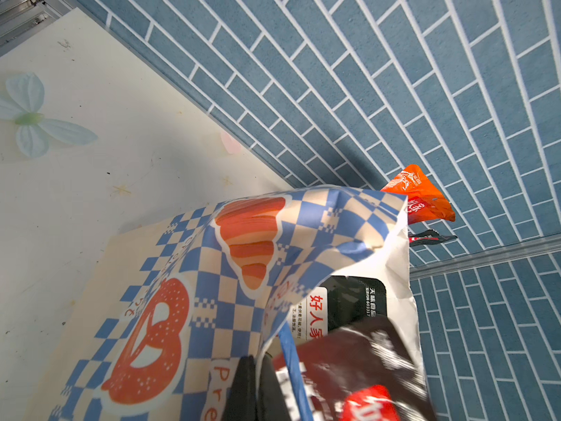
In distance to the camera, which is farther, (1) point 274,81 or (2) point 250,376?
(1) point 274,81

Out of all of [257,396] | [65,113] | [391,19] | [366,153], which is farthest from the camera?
[366,153]

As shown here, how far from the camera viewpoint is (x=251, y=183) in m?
0.522

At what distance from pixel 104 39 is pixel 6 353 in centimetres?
44.7

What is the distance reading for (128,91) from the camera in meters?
0.380

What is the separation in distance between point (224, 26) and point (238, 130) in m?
0.181

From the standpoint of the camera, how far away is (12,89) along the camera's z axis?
26.5cm

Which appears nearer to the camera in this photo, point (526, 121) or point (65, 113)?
point (65, 113)

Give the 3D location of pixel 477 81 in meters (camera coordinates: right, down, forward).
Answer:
(0.335, -0.208, 0.461)

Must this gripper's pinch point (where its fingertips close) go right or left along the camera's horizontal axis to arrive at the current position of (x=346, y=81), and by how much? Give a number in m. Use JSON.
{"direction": "right", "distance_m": 0.128}

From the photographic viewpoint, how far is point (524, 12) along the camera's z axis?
0.389m

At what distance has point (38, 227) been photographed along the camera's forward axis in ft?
0.766

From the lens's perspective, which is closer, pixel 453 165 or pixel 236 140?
pixel 236 140

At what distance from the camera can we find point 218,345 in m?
0.108

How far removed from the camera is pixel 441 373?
2.549 ft

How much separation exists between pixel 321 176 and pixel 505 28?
0.369m

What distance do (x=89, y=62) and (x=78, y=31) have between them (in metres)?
0.057

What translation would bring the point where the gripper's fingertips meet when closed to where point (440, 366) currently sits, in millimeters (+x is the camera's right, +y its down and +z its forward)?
(517, 414, 697)

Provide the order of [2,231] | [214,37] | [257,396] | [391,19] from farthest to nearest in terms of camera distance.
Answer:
1. [214,37]
2. [391,19]
3. [2,231]
4. [257,396]

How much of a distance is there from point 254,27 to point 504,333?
0.986m

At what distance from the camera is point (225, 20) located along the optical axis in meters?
0.408

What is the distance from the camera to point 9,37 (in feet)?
0.953

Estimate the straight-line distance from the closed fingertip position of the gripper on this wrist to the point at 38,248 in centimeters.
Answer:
28.8

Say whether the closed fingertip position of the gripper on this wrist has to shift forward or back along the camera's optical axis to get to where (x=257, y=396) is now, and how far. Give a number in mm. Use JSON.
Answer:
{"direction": "back", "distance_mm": 20}

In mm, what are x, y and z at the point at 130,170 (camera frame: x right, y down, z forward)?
(-226, -55, 333)

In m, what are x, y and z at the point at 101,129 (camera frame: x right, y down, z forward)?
(-0.264, -0.110, 0.324)

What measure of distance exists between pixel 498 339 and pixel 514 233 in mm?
293
